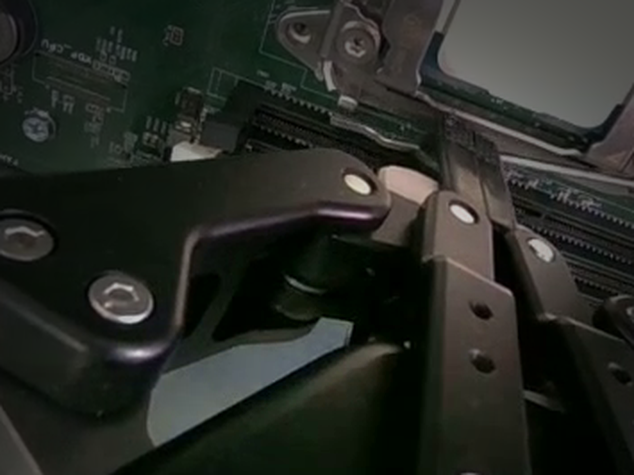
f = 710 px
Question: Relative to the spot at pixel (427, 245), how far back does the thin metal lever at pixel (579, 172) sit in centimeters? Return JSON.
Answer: {"answer_cm": 5.1}

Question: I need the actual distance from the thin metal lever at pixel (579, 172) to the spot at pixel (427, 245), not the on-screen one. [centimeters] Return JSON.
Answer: {"answer_cm": 6.9}

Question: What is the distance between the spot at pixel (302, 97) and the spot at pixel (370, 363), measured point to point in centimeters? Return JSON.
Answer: {"answer_cm": 8.7}

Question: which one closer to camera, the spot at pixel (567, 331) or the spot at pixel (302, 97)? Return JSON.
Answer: {"answer": "spot at pixel (567, 331)"}

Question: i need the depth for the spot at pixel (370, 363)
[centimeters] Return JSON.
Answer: {"answer_cm": 8.7}

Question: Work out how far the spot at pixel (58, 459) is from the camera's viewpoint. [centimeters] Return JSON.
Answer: {"answer_cm": 6.8}

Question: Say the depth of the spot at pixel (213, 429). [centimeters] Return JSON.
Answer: {"answer_cm": 7.2}

